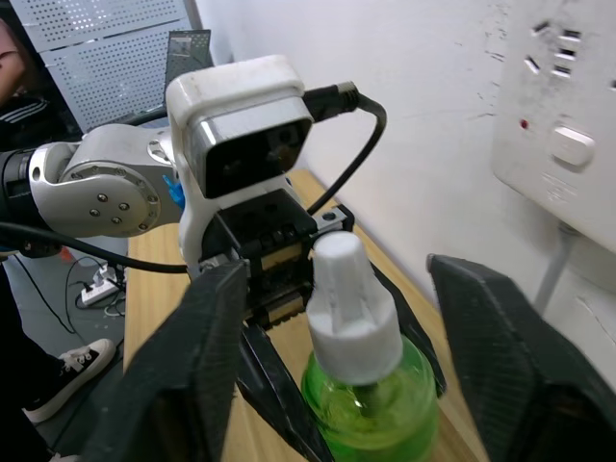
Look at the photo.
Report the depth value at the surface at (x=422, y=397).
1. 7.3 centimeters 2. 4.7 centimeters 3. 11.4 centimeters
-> 3. 11.4 centimeters
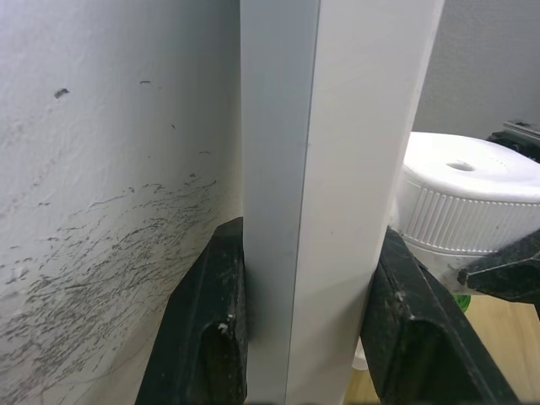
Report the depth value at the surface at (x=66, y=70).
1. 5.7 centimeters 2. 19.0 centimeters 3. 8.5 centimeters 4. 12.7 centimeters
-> 1. 5.7 centimeters
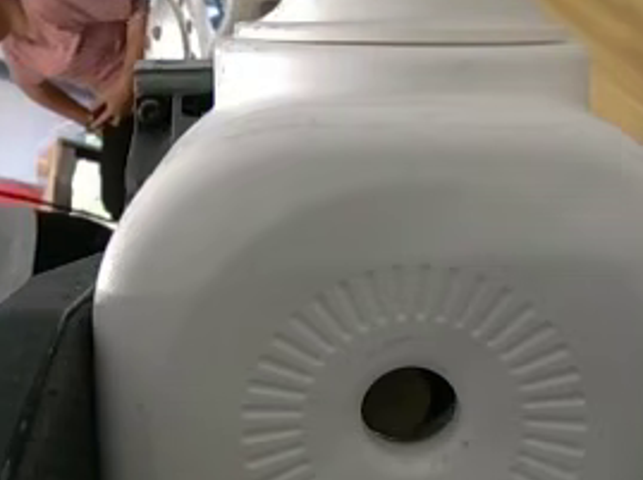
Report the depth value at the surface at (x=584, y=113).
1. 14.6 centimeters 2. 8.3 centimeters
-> 2. 8.3 centimeters
